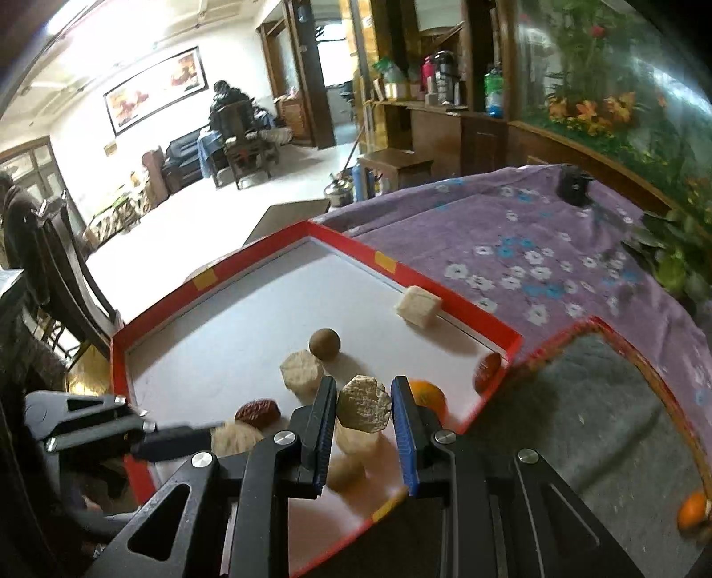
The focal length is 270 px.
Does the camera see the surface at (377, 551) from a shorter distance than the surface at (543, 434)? Yep.
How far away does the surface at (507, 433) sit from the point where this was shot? 14.6 cm from the camera.
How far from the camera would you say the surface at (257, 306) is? 24.2 cm.
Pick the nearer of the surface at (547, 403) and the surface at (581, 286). the surface at (547, 403)
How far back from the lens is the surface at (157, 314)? The depth is 22.4 cm.
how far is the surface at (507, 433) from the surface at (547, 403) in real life roughly 4.0 cm
